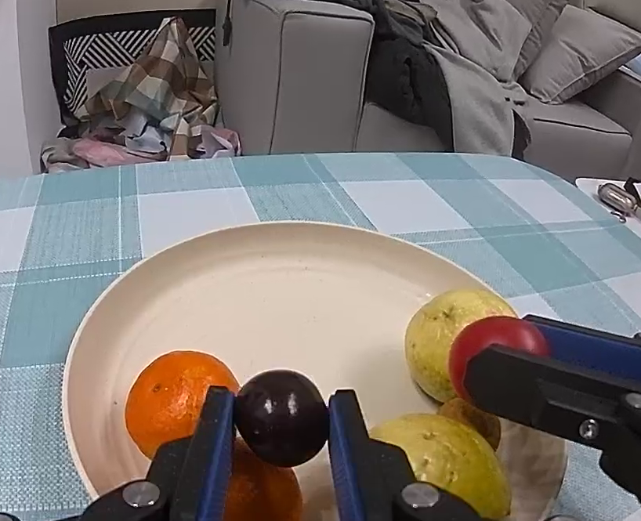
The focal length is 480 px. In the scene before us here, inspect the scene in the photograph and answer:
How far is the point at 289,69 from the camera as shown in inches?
40.86

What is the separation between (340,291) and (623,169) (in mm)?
1833

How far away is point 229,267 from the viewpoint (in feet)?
0.968

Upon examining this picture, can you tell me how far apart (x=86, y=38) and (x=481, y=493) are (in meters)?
1.938

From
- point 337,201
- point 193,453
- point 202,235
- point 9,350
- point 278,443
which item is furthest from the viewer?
point 337,201

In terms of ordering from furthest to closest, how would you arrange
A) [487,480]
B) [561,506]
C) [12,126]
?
[12,126] → [561,506] → [487,480]

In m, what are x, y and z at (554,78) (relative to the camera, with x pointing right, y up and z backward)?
(0.881, 0.680, -1.565)

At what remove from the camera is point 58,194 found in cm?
37.8

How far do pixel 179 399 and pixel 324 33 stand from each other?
3.286 ft

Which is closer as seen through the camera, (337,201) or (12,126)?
(337,201)

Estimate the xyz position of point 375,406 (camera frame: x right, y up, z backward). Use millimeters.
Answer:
(28, -71, -230)

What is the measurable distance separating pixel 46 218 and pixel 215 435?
1.079 feet

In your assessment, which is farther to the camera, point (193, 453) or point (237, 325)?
point (237, 325)

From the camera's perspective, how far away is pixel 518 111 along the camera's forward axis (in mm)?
1355

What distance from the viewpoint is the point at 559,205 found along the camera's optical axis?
0.503 metres

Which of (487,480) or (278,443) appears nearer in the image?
(278,443)

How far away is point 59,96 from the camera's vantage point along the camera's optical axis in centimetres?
160.0

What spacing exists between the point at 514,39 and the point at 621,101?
23.44 inches

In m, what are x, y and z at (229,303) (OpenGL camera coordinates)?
(-0.053, -0.025, -0.275)

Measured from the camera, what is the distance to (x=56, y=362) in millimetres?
232

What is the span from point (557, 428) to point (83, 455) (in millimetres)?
164

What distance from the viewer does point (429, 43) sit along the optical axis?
1295 millimetres

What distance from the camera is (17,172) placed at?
1.207 metres
